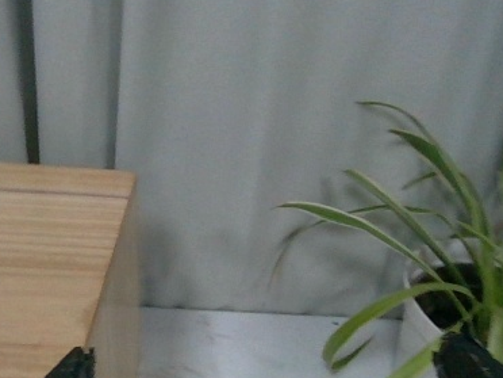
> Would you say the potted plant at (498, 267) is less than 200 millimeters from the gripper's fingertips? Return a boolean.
False
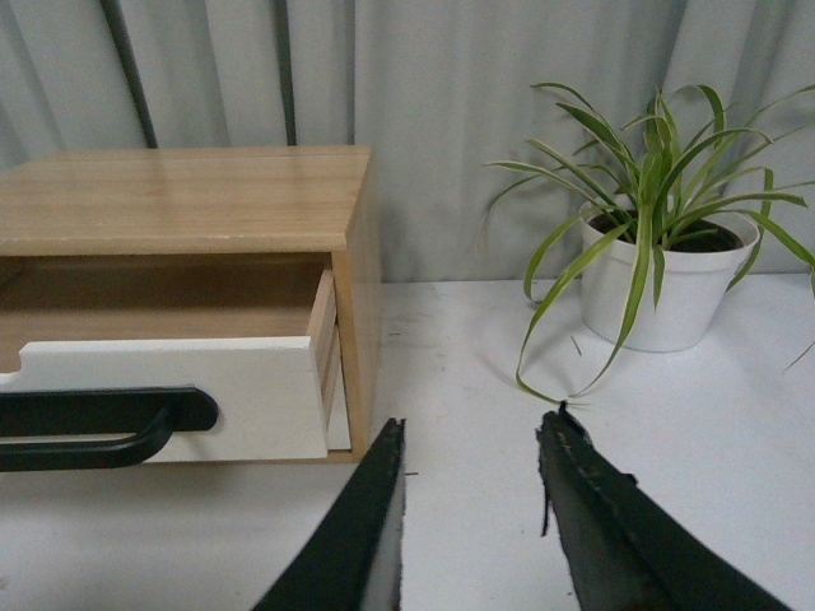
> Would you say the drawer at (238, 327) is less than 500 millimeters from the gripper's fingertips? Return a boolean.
True
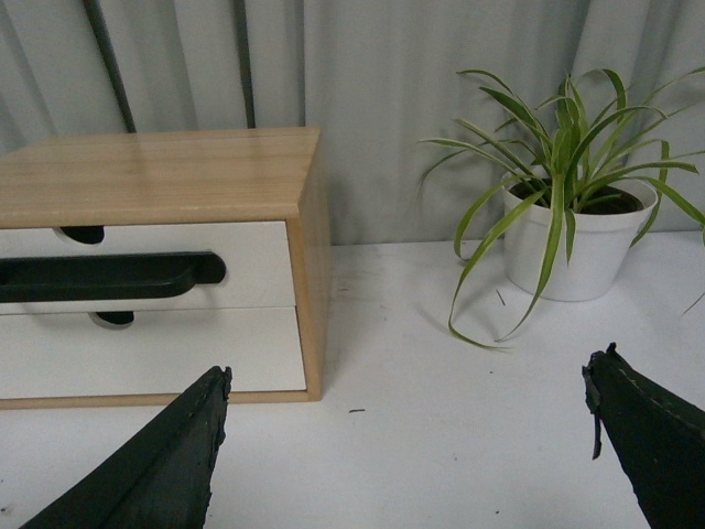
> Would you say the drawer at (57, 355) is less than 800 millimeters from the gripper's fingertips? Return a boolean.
True
